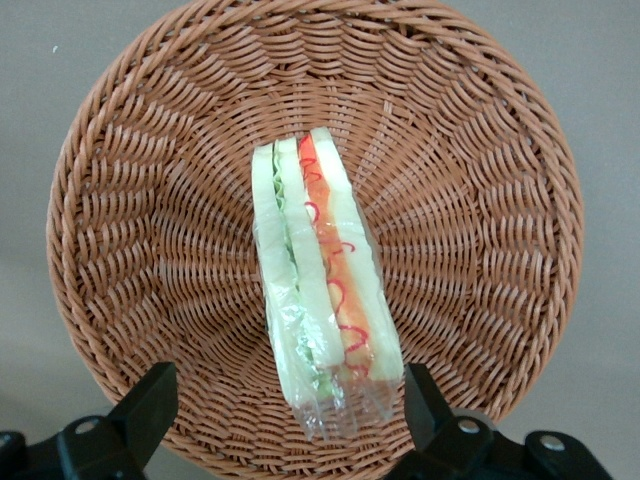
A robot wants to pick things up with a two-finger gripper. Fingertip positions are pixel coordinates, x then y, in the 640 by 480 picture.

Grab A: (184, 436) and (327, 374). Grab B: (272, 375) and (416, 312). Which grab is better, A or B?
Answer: B

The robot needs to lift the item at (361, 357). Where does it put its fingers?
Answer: [[250, 323], [403, 288]]

